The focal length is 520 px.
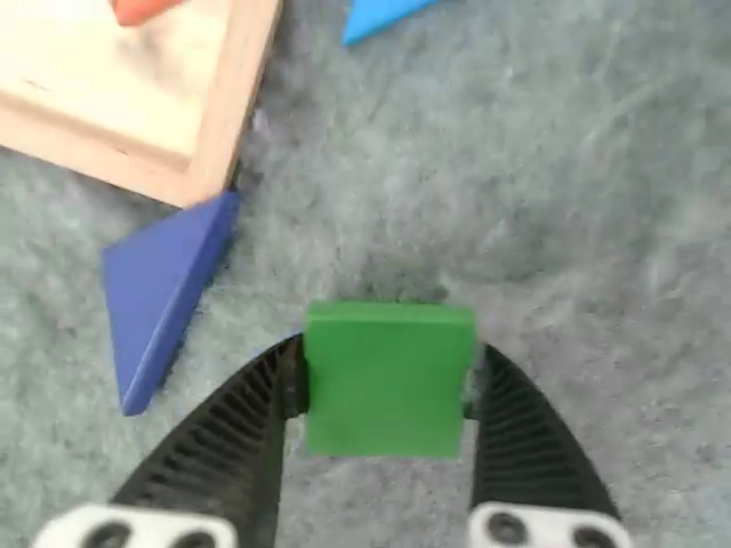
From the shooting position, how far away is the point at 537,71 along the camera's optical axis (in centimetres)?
14.7

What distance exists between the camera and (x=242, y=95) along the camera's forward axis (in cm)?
13.7

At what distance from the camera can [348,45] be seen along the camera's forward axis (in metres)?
0.143

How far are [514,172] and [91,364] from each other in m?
0.147

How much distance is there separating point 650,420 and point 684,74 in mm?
118

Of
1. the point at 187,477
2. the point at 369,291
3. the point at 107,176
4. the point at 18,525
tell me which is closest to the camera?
the point at 187,477

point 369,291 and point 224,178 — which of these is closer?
point 224,178

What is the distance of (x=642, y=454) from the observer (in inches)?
7.60

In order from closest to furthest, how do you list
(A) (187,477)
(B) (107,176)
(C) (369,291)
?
(A) (187,477), (B) (107,176), (C) (369,291)

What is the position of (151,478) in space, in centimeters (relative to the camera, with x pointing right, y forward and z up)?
(-3.3, 8.2, -3.3)

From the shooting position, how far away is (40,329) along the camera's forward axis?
0.538 ft

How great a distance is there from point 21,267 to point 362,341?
0.361 feet

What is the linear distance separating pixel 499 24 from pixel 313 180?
0.220 feet

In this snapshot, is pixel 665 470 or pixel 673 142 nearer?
pixel 673 142

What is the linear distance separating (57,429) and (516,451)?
0.513ft

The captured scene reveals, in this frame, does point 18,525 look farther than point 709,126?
Yes

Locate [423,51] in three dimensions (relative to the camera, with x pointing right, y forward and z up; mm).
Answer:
(18, 144, 60)

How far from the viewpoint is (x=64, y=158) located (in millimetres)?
142

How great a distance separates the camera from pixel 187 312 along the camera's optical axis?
0.159 meters

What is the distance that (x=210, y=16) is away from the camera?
5.30 inches

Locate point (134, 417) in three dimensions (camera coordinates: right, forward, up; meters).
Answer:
(-0.076, 0.176, -0.051)

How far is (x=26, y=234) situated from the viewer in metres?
0.154

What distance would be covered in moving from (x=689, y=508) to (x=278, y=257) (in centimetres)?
18.8
